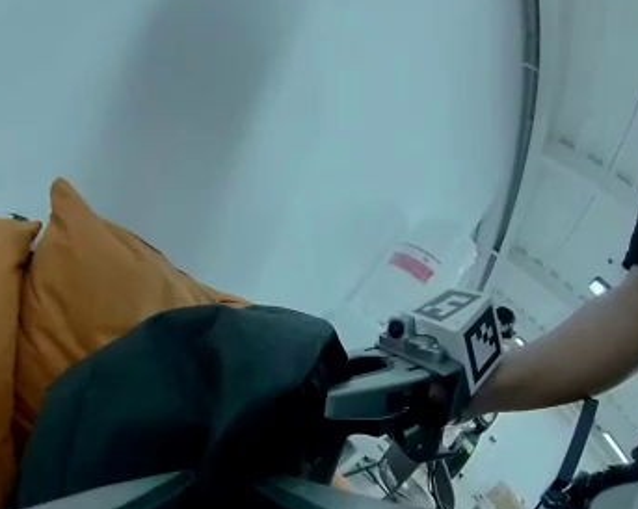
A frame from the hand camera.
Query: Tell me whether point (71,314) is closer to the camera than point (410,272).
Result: yes
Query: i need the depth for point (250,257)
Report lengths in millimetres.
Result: Roughly 652 millimetres.
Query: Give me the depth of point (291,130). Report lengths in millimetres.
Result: Around 591 millimetres.
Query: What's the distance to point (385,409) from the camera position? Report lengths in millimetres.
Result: Roughly 216 millimetres from the viewpoint.
